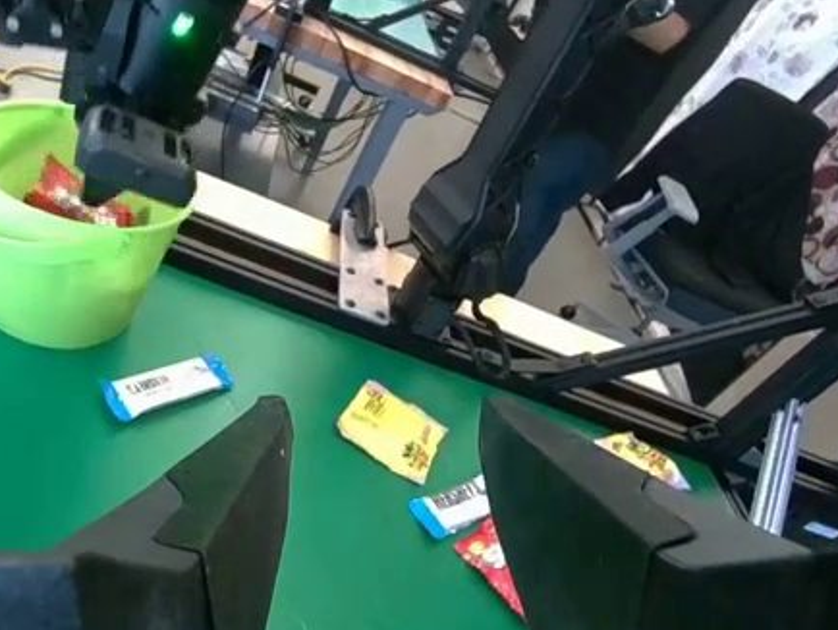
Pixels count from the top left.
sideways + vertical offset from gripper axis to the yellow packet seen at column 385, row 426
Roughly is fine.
3 centimetres right / 19 centimetres down.
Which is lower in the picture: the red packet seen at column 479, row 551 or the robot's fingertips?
The red packet seen at column 479, row 551.
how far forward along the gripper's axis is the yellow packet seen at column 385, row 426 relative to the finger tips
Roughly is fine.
Roughly 34 centimetres.
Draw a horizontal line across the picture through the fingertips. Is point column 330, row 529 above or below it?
Below.
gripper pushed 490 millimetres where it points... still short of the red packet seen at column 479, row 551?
No.
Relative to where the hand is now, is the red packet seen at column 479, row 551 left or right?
Right.
